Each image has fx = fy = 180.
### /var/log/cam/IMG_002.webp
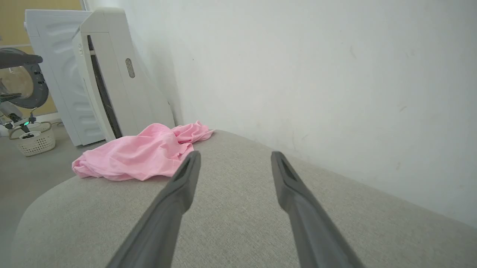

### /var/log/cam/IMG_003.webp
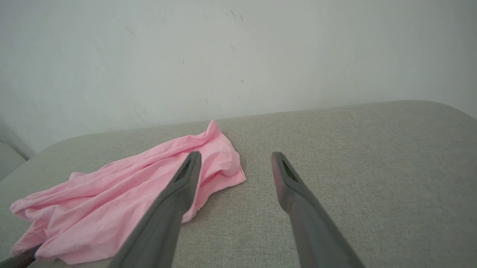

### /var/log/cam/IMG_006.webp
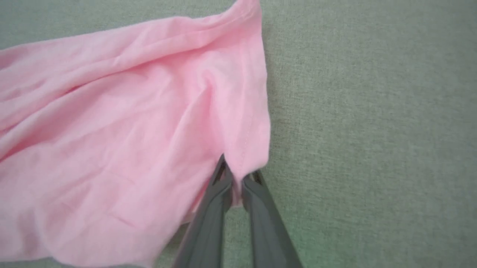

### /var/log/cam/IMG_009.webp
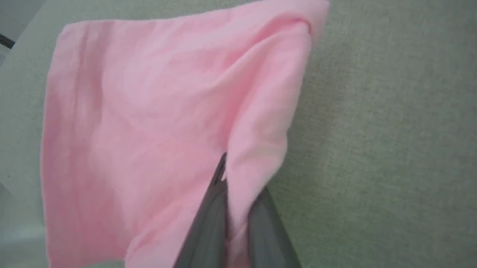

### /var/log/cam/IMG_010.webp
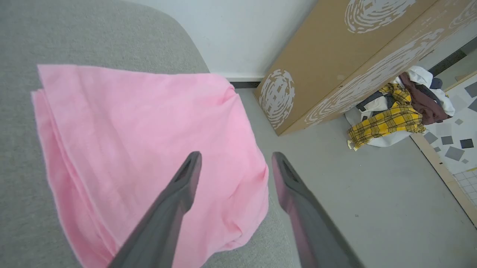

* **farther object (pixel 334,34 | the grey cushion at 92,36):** pixel 334,34
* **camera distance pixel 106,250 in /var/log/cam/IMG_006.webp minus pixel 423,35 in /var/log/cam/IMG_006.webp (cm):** -6.2
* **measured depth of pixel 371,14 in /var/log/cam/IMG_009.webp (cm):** 14.4
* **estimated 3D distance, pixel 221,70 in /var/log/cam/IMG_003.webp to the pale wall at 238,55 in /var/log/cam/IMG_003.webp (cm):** 6.2
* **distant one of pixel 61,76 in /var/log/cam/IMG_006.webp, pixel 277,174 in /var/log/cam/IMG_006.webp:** pixel 61,76 in /var/log/cam/IMG_006.webp
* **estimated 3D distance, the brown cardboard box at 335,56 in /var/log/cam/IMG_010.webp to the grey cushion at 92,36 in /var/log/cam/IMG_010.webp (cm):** 57.5
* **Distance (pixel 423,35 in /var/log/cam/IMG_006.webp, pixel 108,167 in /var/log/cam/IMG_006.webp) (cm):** 28.7
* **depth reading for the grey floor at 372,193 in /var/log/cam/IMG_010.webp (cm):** 75.8
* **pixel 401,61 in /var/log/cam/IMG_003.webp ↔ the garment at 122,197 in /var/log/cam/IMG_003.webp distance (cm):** 63.8
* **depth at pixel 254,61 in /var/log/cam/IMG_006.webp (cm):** 13.8
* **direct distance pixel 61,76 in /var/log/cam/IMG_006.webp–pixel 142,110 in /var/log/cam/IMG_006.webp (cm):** 7.8
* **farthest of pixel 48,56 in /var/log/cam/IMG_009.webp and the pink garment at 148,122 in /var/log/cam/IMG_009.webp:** pixel 48,56 in /var/log/cam/IMG_009.webp
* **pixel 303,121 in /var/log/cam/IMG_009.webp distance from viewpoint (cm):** 12.7
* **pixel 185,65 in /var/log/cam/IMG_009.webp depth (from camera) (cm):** 11.5
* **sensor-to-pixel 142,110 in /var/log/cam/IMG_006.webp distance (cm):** 13.0
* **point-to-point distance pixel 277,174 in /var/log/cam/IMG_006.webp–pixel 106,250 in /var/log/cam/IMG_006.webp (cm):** 10.8
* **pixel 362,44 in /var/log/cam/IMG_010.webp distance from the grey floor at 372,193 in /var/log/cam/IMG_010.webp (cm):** 61.8
